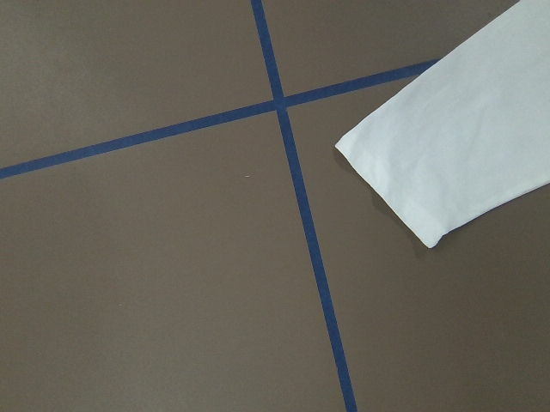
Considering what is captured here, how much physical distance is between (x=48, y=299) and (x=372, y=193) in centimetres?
33.0

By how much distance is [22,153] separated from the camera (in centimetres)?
39.4

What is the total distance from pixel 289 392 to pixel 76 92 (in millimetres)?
355

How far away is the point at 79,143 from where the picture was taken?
1.280ft

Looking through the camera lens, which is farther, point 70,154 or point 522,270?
point 70,154

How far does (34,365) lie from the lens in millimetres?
393

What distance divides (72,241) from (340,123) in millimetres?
283

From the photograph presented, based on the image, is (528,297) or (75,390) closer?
(528,297)

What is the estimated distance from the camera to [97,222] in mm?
389

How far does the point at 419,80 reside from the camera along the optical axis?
0.366 m

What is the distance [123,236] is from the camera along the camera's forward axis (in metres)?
0.387

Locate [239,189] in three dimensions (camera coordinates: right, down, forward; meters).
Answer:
(-0.034, -0.018, 0.379)

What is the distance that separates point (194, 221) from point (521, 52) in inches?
13.29

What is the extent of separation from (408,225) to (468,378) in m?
0.150

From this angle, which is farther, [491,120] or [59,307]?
[59,307]

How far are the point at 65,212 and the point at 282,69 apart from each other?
0.826ft

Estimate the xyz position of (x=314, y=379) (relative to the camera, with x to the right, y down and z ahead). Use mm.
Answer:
(37, 160, 373)

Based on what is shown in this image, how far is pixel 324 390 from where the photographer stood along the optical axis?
14.64 inches

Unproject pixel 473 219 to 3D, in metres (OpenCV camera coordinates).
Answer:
(0.181, 0.010, 0.363)

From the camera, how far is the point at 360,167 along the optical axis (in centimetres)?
36.8

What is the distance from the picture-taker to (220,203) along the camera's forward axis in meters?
0.380
